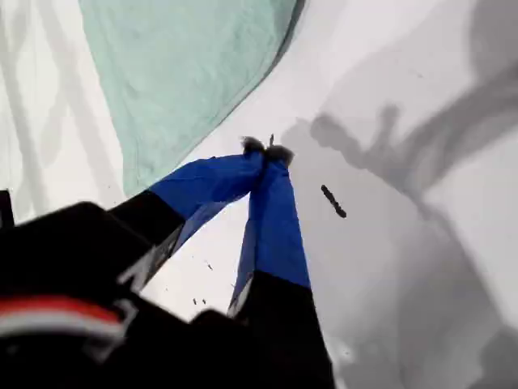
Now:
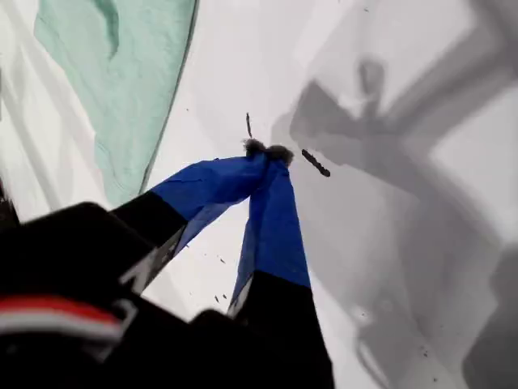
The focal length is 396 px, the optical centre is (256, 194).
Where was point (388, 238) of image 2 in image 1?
[390, 290]
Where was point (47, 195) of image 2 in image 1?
[21, 149]
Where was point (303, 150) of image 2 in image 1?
[323, 186]
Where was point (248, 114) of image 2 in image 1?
[272, 135]
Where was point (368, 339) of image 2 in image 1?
[348, 378]
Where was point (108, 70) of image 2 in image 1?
[123, 45]
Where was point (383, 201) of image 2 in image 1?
[393, 255]
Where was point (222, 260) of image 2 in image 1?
[209, 266]
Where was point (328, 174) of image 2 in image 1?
[343, 215]
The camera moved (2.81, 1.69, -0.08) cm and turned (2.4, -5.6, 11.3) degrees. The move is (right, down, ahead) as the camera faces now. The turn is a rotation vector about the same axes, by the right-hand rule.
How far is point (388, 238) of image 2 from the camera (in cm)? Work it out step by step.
Same point in image 1: (390, 290)
Lens distortion: small
Corrected for the turn = (390, 290) rotated by (-2.4, 5.6, -11.3) degrees = (455, 278)
Disparity in x = 455 - 388 = 67 px
Pixels from centre = 455 - 256 = 199 px
Depth = (focal length · move right - pixels from centre · move ahead) / disparity = (396 · 2.81 - 199 · (-0.08)) / 67 = (1112.76 - (-15.92)) / 67 = 1128.68 / 67 = 16.8 cm
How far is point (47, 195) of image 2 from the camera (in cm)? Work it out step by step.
Same point in image 1: (21, 149)
Lens distortion: small
Corrected for the turn = (21, 149) rotated by (-2.4, 5.6, -11.3) degrees = (68, 208)
Disparity in x = 68 - 47 = 21 px
Pixels from centre = 68 - 256 = -188 px
Depth = (focal length · move right - pixels from centre · move ahead) / disparity = (396 · 2.81 - (-188) · (-0.08)) / 21 = (1112.76 - 15.04) / 21 = 1097.72 / 21 = 52.3 cm
